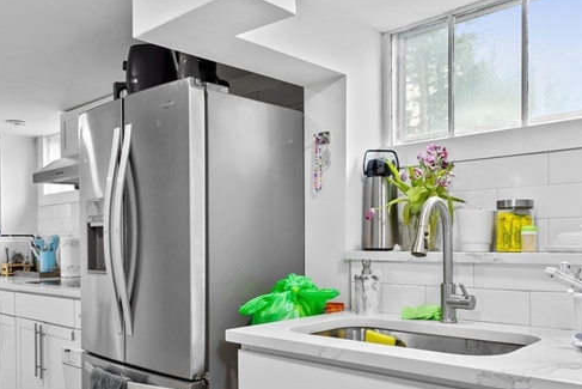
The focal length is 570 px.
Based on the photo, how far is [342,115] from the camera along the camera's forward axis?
238cm

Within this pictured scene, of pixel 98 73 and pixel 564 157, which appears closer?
pixel 564 157

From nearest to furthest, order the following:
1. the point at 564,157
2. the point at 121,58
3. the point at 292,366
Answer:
the point at 292,366, the point at 564,157, the point at 121,58

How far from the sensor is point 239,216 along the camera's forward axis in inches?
85.3

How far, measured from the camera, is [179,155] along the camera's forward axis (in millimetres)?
2032

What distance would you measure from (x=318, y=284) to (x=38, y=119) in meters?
2.95

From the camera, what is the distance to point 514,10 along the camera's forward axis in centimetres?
221

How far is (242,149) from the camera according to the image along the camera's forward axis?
2.20 m

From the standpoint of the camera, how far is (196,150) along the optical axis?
202 centimetres

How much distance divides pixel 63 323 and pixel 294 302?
162 centimetres

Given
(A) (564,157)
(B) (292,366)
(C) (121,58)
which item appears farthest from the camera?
(C) (121,58)

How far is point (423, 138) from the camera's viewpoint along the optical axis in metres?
2.39

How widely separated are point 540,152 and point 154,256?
4.65 feet

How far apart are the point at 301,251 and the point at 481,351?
890 mm

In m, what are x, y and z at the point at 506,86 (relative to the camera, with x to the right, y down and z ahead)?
(0.79, -0.39, 2.20)

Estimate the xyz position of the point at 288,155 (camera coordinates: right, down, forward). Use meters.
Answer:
(-0.02, -0.16, 2.42)

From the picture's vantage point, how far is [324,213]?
2404mm

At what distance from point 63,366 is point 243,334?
1.76m

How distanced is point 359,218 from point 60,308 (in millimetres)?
1812

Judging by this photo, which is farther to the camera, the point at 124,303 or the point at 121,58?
the point at 121,58

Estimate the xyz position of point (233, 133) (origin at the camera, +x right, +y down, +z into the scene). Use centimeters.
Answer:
(-22, -22, 217)

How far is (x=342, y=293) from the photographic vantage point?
232 centimetres

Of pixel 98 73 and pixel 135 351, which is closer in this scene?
pixel 135 351
